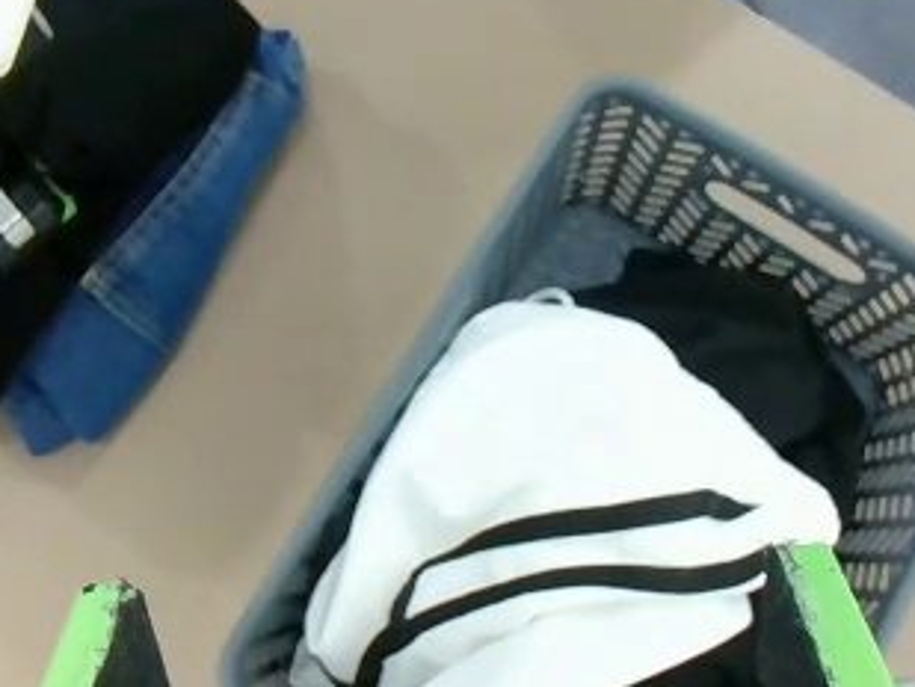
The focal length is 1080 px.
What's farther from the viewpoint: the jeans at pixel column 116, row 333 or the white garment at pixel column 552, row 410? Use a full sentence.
Between the jeans at pixel column 116, row 333 and the white garment at pixel column 552, row 410, the object deeper in the scene is the jeans.
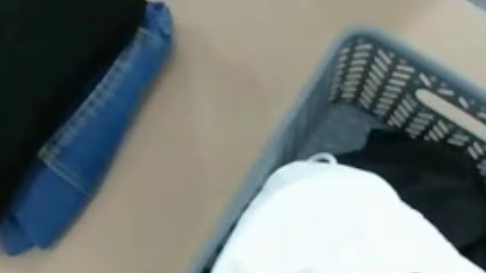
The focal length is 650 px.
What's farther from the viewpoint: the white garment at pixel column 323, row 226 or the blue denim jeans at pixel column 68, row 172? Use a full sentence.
Between the white garment at pixel column 323, row 226 and the blue denim jeans at pixel column 68, row 172, the object deeper in the scene is the blue denim jeans.
